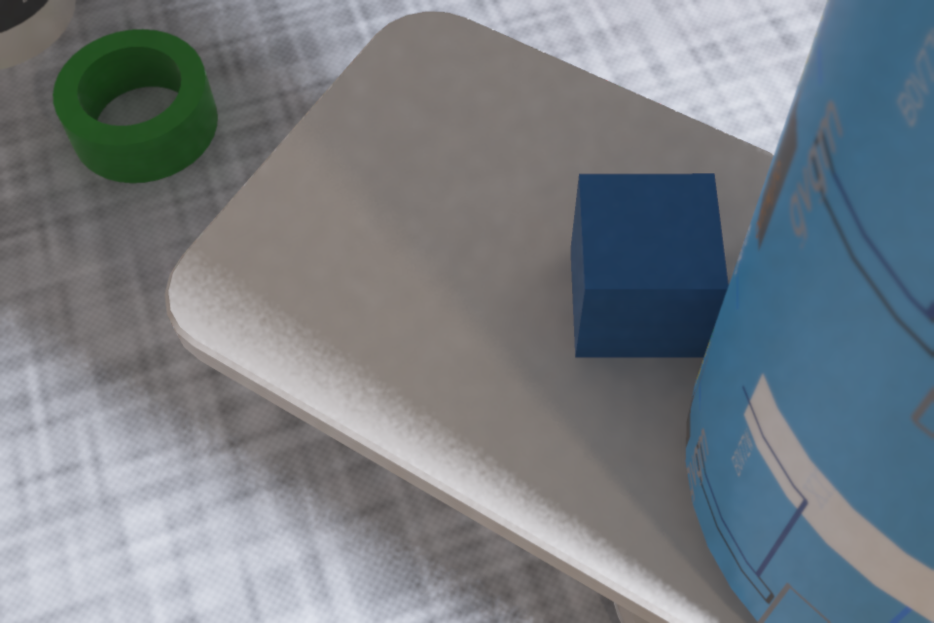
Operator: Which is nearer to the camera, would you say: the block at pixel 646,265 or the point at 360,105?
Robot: For the block at pixel 646,265 versus the point at 360,105, closer to the camera is the block at pixel 646,265.
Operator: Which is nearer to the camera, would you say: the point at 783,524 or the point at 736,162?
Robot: For the point at 783,524 versus the point at 736,162, closer to the camera is the point at 783,524.
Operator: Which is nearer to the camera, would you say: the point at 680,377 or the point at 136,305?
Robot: For the point at 680,377 versus the point at 136,305, closer to the camera is the point at 680,377.
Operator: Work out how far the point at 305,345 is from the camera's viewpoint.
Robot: The point at 305,345 appears at a camera distance of 8.8 inches.
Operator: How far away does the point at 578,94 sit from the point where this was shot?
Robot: In this image, the depth of the point at 578,94 is roughly 10.0 inches.
